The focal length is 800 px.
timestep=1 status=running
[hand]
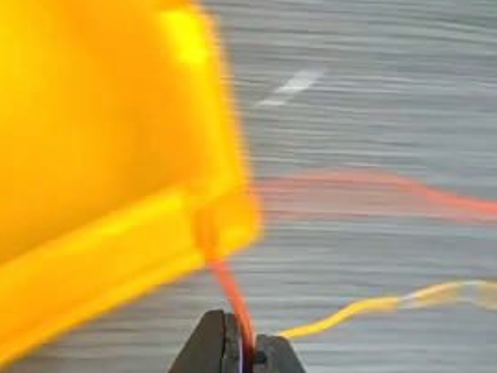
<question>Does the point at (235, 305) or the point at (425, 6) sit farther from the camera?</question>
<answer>The point at (425, 6).</answer>
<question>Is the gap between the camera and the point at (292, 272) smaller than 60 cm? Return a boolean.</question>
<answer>True</answer>
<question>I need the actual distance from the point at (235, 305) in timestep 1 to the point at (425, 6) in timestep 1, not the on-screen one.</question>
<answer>13.3 cm.</answer>
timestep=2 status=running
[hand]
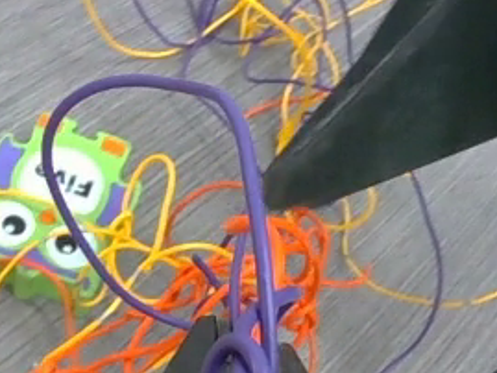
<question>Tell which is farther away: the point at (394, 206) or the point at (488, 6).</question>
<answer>The point at (394, 206).</answer>
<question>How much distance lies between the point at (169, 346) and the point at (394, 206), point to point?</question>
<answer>13.1 cm.</answer>
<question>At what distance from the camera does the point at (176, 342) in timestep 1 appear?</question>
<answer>25.4 cm.</answer>
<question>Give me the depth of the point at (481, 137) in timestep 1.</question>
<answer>29.0 cm.</answer>
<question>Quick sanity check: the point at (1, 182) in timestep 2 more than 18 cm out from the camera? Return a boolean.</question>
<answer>True</answer>
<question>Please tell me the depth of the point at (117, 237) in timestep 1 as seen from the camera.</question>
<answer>21.7 cm.</answer>
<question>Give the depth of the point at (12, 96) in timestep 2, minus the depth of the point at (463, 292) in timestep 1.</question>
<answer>5.8 cm.</answer>
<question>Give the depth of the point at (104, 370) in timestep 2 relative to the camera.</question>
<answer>28.0 cm.</answer>
